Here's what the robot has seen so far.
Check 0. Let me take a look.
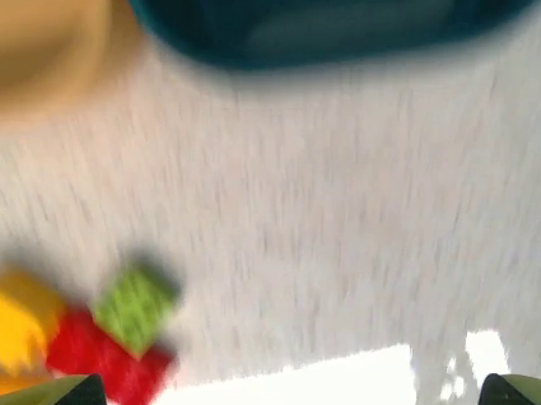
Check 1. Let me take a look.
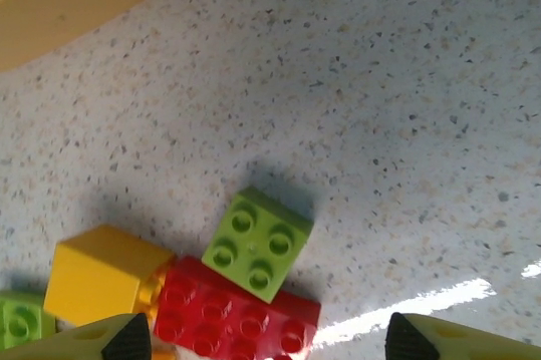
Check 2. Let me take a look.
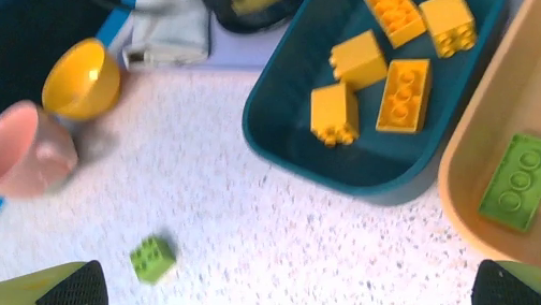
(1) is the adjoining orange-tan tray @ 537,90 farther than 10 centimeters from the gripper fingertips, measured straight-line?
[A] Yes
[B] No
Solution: [A] Yes
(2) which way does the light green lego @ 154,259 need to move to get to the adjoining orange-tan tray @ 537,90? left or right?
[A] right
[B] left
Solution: [A] right
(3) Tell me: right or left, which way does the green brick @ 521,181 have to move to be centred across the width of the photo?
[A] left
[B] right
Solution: [A] left
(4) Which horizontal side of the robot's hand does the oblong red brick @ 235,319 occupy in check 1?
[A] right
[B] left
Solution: [B] left
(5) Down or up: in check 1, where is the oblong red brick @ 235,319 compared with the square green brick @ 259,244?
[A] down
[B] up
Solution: [A] down
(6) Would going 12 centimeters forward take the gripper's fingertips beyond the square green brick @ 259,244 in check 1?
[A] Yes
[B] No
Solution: [A] Yes
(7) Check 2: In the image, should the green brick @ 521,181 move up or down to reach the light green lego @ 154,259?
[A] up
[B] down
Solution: [B] down
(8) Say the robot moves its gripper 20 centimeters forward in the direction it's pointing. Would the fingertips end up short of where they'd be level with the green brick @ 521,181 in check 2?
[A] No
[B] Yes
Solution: [A] No
